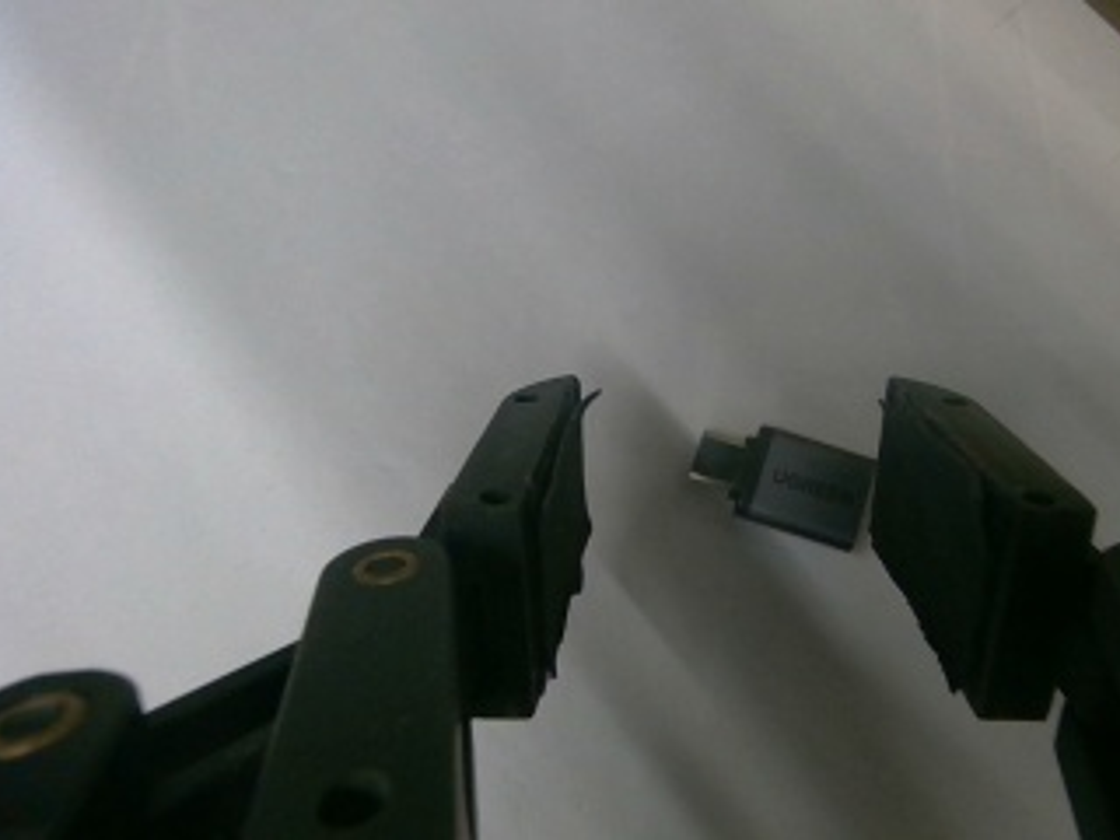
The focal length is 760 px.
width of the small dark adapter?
0.5 inches
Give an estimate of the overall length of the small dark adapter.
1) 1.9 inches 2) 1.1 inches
2
